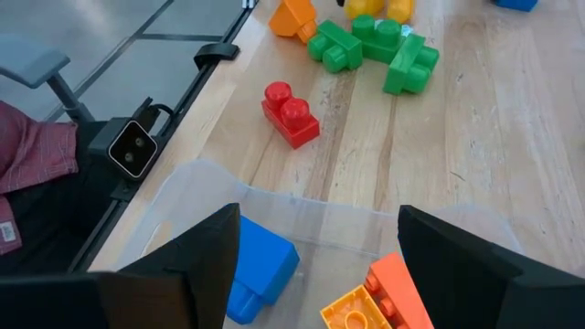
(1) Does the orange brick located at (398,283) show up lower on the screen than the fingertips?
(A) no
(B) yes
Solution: B
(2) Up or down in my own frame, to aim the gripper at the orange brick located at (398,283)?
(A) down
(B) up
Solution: A
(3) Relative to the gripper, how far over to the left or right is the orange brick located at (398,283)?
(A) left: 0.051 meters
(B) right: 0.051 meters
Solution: B
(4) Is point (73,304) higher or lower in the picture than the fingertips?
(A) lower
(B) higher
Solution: A
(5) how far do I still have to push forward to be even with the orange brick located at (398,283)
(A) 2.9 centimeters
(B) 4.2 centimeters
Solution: B
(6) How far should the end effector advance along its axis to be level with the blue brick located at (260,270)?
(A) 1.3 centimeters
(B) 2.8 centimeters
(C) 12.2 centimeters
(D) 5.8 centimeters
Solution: D
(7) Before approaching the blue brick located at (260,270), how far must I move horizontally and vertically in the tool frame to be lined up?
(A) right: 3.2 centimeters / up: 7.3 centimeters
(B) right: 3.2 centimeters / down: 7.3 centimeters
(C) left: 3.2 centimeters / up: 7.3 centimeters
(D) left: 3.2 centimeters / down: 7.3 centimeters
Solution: D
